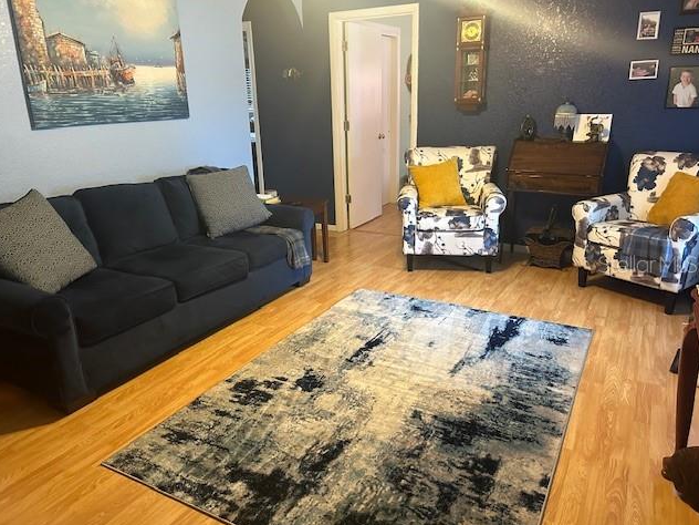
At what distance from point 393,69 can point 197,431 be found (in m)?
5.13

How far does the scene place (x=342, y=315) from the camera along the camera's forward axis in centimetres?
355

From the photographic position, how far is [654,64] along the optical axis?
4081 millimetres

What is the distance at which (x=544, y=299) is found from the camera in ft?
12.5

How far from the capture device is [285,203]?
464cm

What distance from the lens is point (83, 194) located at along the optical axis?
3.21 metres

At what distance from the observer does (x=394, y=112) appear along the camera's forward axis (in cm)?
654

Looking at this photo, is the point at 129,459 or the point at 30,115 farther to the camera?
the point at 30,115

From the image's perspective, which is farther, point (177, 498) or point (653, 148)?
point (653, 148)

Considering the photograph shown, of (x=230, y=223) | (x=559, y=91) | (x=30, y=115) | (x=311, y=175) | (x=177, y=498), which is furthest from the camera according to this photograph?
(x=311, y=175)

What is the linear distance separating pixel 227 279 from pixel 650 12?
11.6ft

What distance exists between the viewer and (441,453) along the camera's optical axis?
85.6 inches

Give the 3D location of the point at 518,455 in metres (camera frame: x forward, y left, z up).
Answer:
(2.16, -0.66, -0.75)

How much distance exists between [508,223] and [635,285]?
1.21 meters

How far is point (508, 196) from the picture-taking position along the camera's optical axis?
4746mm

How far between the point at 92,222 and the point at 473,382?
2281 millimetres

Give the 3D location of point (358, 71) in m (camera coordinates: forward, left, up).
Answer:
(5.45, -0.09, 1.87)

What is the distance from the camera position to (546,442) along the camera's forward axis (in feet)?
7.36

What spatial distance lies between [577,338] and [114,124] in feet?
10.3

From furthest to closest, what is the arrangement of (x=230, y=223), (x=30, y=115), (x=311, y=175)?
(x=311, y=175), (x=230, y=223), (x=30, y=115)

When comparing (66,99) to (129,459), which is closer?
(129,459)

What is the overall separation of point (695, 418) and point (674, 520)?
73cm

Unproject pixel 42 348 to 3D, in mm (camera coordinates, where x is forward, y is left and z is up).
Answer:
(2381, 1315, -367)
